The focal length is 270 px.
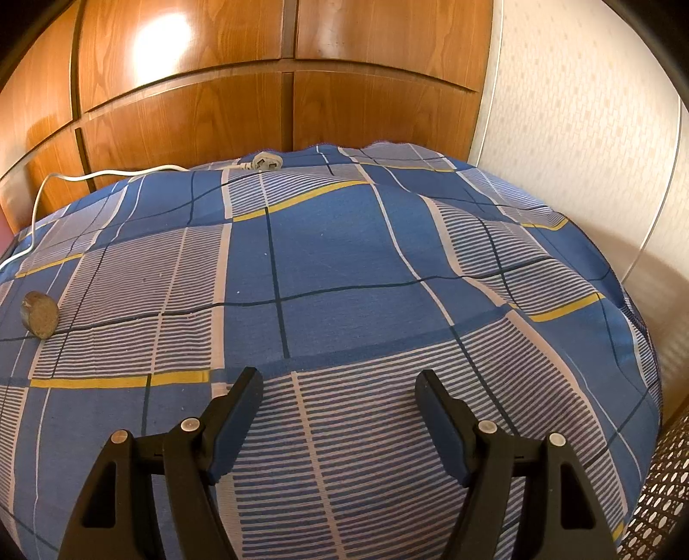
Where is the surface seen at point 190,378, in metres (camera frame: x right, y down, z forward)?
(-0.075, 0.039, 0.115)

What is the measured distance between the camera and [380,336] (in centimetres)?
14.4

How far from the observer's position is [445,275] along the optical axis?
188 mm

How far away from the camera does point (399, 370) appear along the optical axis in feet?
0.423

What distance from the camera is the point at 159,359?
12.0 cm

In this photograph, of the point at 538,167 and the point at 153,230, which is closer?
the point at 153,230

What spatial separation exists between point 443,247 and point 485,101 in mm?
481

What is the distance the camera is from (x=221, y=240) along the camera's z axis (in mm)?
200

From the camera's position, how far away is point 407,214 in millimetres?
205

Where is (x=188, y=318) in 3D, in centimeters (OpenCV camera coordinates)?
(-9.1, 1.0, 14.2)

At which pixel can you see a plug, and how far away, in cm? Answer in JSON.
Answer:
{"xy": [267, 161], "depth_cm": 28.7}

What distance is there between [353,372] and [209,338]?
0.264 ft

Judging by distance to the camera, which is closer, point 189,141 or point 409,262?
point 409,262

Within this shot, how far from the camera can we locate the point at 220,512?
7.1 centimetres

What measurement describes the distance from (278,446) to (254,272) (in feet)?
0.380

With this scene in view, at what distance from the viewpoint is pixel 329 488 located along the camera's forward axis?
3.36 inches

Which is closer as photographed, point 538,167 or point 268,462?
point 268,462

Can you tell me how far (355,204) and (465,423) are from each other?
0.611 ft
